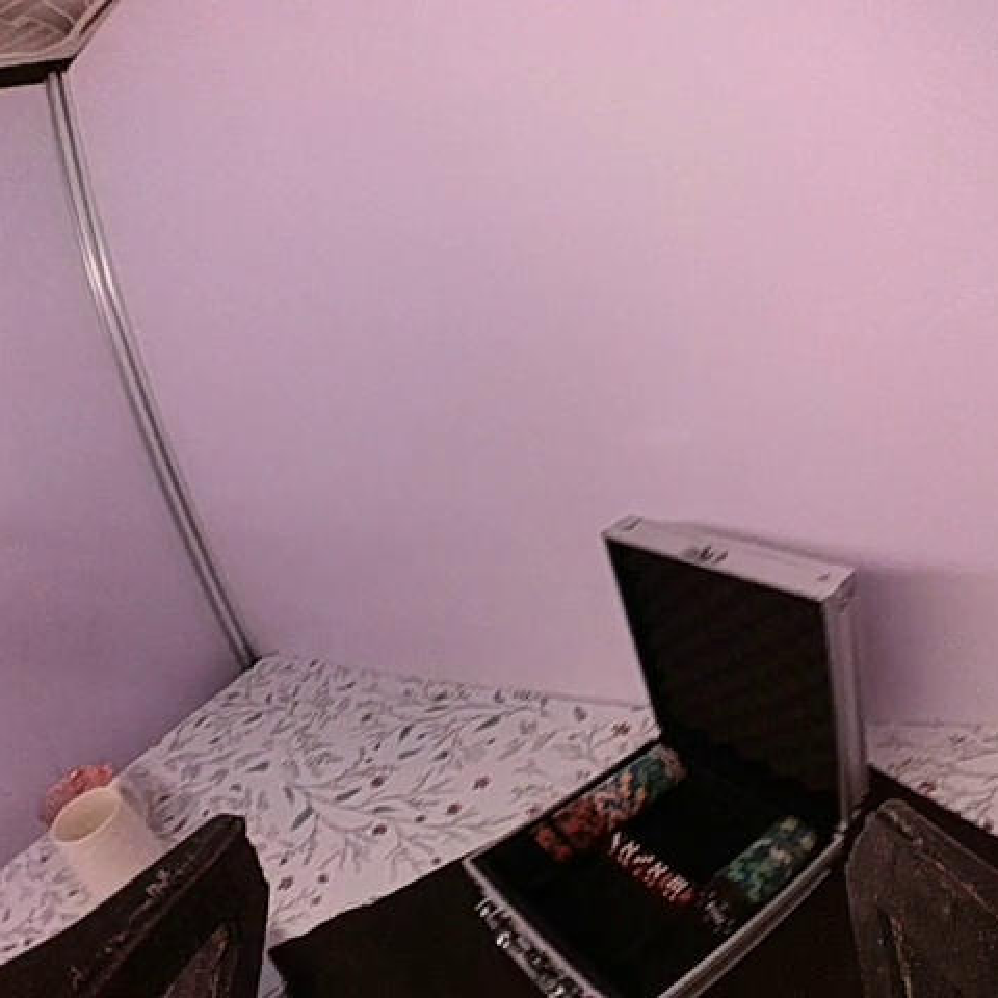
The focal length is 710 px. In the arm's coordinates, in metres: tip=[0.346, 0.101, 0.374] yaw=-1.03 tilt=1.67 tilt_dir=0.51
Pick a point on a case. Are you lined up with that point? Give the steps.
Case: pixel (608, 903)
Going straight down, the gripper lands: below the image
Gap right in the image ~ -0.048 m
Gap up in the image ~ 0.262 m
Image right, in the arm's axes = (cos(yaw), sin(yaw)) = (cos(-1.03), sin(-1.03)) = (0.515, -0.857)
Image up, in the arm's axes = (-sin(yaw), cos(yaw)) = (0.857, 0.515)
Move = gap right * image right + gap up * image up = -0.048 * (0.515, -0.857) + 0.262 * (0.857, 0.515) = (0.200, 0.176) m
Goal = tip + move = (0.346, 0.101) + (0.200, 0.176) = (0.546, 0.277) m
Length of the move = sqrt(0.200**2 + 0.176**2) = 0.266 m
Lined up (within 0.02 m)? 0.266 >= 0.02, so no
